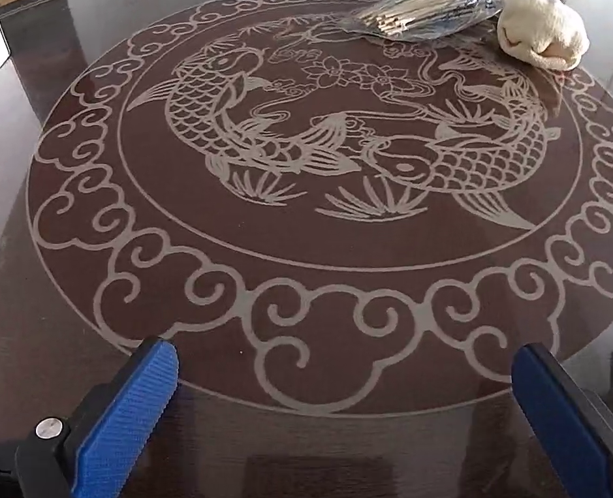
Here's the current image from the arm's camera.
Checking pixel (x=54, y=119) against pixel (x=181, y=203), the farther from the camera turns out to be pixel (x=54, y=119).
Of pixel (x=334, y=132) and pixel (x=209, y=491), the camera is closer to pixel (x=209, y=491).
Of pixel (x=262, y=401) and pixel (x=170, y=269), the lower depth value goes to pixel (x=262, y=401).
